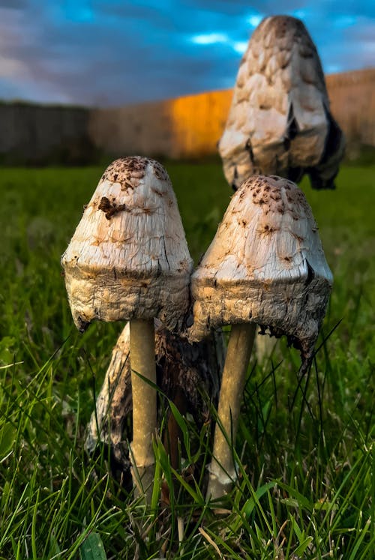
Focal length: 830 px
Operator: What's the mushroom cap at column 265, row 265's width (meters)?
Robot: Roughly 0.056m
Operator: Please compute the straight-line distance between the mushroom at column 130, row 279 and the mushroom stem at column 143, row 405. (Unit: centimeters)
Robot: Roughly 6.5cm
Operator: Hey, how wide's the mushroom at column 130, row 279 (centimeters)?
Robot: Roughly 4.6cm
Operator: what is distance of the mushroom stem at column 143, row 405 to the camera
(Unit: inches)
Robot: Roughly 13.7in
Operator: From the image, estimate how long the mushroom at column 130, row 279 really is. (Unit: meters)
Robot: Roughly 0.130m
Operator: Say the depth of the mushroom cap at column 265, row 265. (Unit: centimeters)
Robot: Roughly 31.1cm
